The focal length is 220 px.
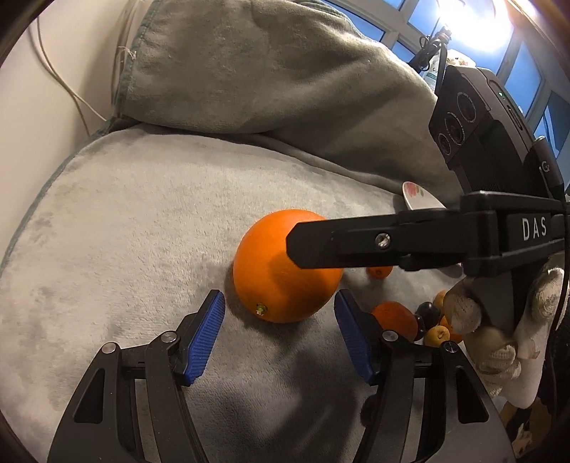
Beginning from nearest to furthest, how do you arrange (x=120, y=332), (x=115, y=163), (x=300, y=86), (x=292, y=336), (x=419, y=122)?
(x=120, y=332), (x=292, y=336), (x=115, y=163), (x=300, y=86), (x=419, y=122)

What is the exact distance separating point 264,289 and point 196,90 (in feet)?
0.76

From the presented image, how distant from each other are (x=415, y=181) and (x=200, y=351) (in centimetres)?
42.2

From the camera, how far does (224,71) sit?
7.45 inches

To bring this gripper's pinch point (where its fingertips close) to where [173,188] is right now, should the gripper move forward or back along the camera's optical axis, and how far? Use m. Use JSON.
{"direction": "forward", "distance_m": 0.039}

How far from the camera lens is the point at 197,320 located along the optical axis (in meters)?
0.09

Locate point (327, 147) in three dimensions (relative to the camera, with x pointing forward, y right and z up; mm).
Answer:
(296, 69, 129)

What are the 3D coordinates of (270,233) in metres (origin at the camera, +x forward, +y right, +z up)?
(0.111, -0.005, 0.001)

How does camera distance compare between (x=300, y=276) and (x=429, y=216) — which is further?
(x=300, y=276)

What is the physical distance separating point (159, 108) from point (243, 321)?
0.780ft

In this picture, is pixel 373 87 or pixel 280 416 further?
pixel 373 87

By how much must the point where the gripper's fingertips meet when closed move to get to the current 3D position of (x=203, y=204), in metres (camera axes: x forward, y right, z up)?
(0.039, -0.063, 0.061)

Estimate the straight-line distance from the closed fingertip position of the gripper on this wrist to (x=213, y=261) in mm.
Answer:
49

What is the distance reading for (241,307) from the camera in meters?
0.13

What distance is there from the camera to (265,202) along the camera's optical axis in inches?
7.88

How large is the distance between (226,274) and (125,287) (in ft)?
0.22

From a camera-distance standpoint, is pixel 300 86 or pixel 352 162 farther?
pixel 352 162

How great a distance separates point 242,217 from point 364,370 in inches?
5.70

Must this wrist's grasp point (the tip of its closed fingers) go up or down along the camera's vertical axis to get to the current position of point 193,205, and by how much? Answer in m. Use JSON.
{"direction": "up", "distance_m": 0.060}

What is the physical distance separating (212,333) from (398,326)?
11.9 centimetres

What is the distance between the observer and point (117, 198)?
0.460 ft

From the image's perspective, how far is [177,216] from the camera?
153mm

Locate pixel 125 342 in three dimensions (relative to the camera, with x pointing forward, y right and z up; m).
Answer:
(0.085, -0.082, -0.057)

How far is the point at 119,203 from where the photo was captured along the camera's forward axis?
5.43 inches

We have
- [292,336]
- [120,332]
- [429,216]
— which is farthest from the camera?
[292,336]

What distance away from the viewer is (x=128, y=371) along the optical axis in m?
0.06

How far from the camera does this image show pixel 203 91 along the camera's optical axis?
0.20 meters
